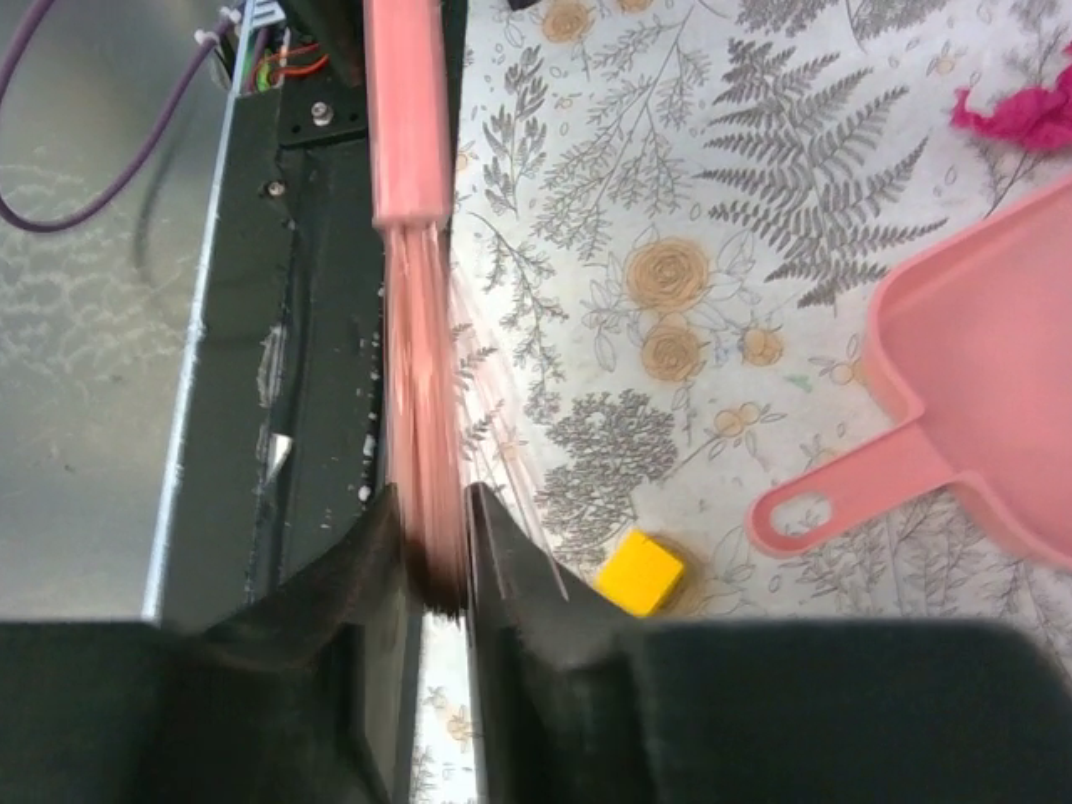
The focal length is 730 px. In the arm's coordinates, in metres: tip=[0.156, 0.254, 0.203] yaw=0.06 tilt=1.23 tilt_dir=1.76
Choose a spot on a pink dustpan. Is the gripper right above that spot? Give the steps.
Pink dustpan: pixel (1002, 360)
Spot straight below the gripper: (435, 499)
Error right in the picture ≈ 0.174 m
Error up in the picture ≈ 0.084 m
Picture right, in the arm's axes = (cos(yaw), sin(yaw)) = (cos(0.06), sin(0.06)) = (0.998, 0.060)
Picture up, in the arm's axes = (-sin(yaw), cos(yaw)) = (-0.060, 0.998)
Move = error right × picture right + error up × picture up = 0.174 × (0.998, 0.060) + 0.084 × (-0.060, 0.998) = (0.169, 0.094) m
Goal = tip + move = (0.156, 0.254) + (0.169, 0.094) = (0.325, 0.348) m
Length of the move = √(0.169² + 0.094²) = 0.193 m
Lined up (within 0.02 m)? 0.193 ≥ 0.02, so no
